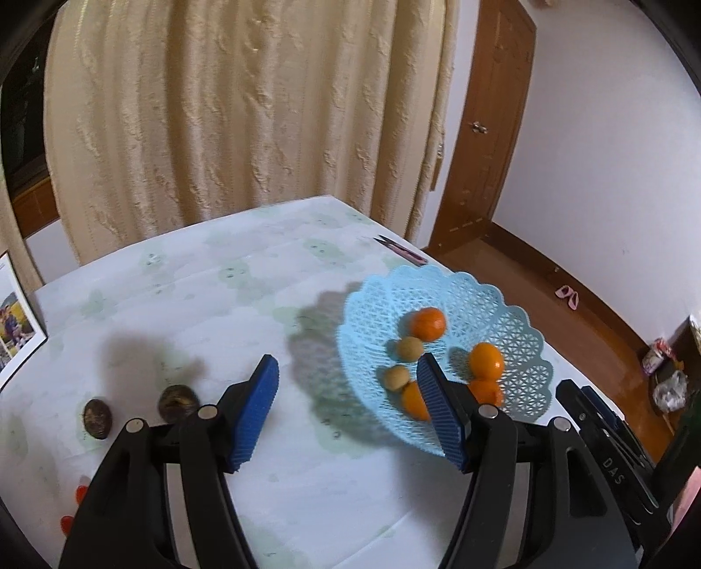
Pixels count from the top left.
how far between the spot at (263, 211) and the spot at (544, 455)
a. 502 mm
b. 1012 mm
a

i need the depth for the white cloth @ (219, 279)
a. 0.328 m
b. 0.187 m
a

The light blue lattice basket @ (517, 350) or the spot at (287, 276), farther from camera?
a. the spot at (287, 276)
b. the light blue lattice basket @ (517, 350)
a

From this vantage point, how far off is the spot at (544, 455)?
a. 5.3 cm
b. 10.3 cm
a

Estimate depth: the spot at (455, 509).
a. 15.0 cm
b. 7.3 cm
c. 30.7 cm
a

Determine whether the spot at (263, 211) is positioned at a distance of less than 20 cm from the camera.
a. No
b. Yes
a

